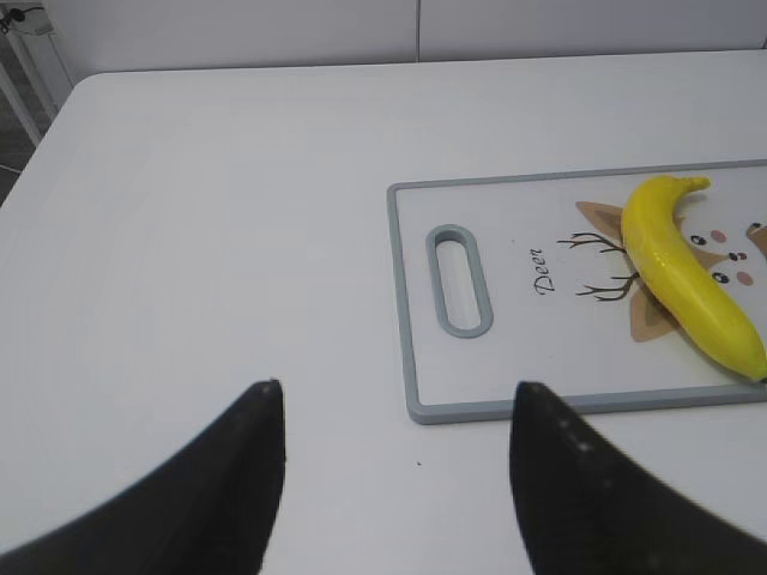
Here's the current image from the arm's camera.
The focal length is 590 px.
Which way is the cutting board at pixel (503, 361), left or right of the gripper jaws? right
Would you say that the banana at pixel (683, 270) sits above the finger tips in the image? yes
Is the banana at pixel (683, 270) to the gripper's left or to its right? right
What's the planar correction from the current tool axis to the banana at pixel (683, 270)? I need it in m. right: 0.198, then down: 0.070
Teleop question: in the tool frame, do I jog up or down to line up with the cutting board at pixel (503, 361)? down
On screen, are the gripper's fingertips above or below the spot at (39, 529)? above
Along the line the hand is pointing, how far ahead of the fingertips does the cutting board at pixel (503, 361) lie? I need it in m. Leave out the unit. 0.254
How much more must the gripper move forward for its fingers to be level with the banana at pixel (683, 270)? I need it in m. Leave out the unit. 0.278
